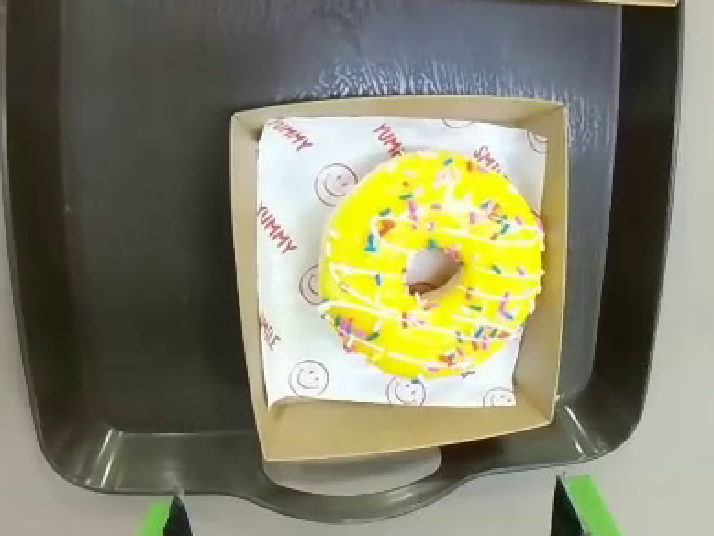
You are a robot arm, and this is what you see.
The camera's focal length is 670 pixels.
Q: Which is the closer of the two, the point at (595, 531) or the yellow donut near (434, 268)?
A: The point at (595, 531)
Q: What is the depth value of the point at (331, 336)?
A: About 28.8 cm
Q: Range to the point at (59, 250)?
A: About 27.5 cm
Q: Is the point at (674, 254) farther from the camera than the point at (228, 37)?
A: Yep
